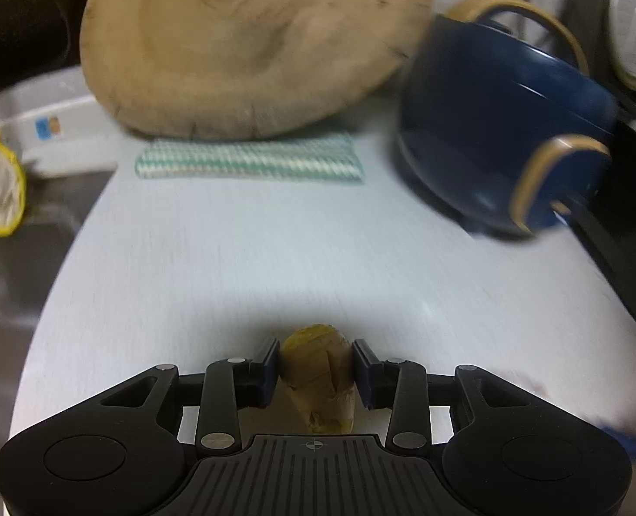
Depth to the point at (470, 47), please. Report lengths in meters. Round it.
0.19 meters
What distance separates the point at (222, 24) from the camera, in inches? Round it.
10 inches
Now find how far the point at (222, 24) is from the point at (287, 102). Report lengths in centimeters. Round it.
11 centimeters
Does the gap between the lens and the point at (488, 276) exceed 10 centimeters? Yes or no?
yes
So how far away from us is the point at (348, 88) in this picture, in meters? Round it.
0.30 meters
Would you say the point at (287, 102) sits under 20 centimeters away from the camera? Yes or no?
no
